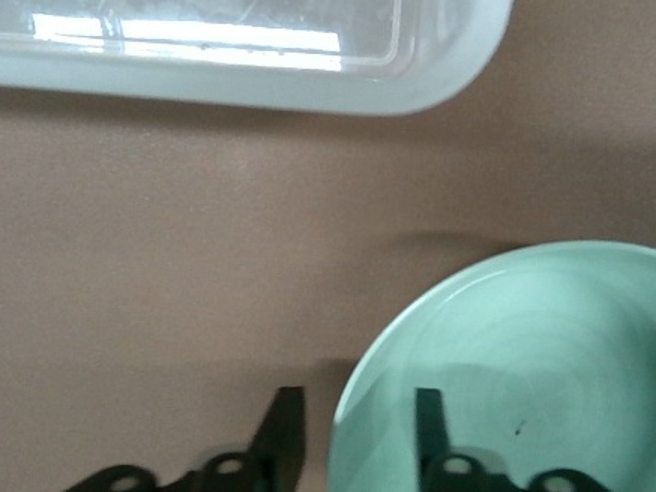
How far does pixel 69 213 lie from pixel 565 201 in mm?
148

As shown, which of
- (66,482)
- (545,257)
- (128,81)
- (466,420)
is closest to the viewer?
(128,81)

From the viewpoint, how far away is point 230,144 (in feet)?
0.57

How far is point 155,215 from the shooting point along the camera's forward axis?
7.13 inches

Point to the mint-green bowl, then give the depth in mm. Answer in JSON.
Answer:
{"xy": [613, 416], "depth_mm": 175}

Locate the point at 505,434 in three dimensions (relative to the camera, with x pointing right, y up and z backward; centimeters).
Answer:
(5.6, -6.0, -18.1)

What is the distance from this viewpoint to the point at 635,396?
17.3 centimetres

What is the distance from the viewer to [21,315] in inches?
7.63

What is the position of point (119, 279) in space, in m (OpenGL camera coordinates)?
(-0.064, -0.010, -0.187)

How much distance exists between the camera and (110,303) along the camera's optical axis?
0.620 ft

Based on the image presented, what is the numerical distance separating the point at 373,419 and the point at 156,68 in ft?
0.40

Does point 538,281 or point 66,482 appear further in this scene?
point 66,482

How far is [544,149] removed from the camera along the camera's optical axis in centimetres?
16.2

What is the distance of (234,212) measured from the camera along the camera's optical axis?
0.18 meters

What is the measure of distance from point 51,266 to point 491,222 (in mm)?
135

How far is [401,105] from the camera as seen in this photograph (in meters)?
0.07

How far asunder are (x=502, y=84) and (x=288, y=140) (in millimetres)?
63

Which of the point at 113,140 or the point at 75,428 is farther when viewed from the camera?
the point at 75,428
